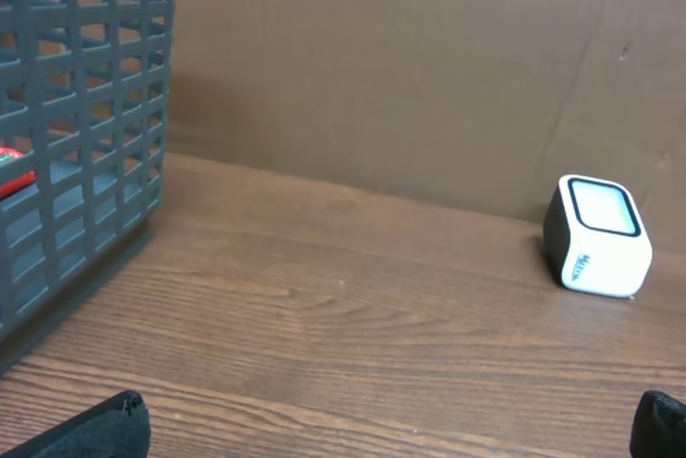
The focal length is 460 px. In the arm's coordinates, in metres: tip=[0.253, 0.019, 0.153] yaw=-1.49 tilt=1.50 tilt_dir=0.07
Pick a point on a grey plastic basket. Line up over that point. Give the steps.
Grey plastic basket: pixel (88, 183)
Spot straight below the gripper: below the image
Error right in the image: about -0.179 m
Error up in the image: about 0.206 m
Image right, in the arm's axes = (cos(yaw), sin(yaw)) = (cos(-1.49), sin(-1.49)) = (0.081, -0.997)
Image up, in the arm's axes = (-sin(yaw), cos(yaw)) = (0.997, 0.081)
Move = error right * image right + error up * image up = -0.179 * (0.081, -0.997) + 0.206 * (0.997, 0.081) = (0.191, 0.195) m
New position = tip + move = (0.253, 0.019) + (0.191, 0.195) = (0.444, 0.214) m
Distance to move = sqrt(0.191^2 + 0.195^2) = 0.273 m
Lined up already (within 0.02 m)? 0.273 >= 0.02, so no
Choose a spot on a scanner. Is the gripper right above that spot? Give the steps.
Scanner: pixel (597, 237)
Spot straight below the gripper: below the image
Error right in the image: about 0.242 m
Error up in the image: about 0.348 m
Image right, in the arm's axes = (cos(yaw), sin(yaw)) = (cos(-1.49), sin(-1.49)) = (0.081, -0.997)
Image up, in the arm's axes = (-sin(yaw), cos(yaw)) = (0.997, 0.081)
Move = error right * image right + error up * image up = 0.242 * (0.081, -0.997) + 0.348 * (0.997, 0.081) = (0.367, -0.213) m
New position = tip + move = (0.253, 0.019) + (0.367, -0.213) = (0.620, -0.194) m
Distance to move = sqrt(0.367^2 + (-0.213)^2) = 0.424 m
Lined up (within 0.02 m)? 0.424 >= 0.02, so no
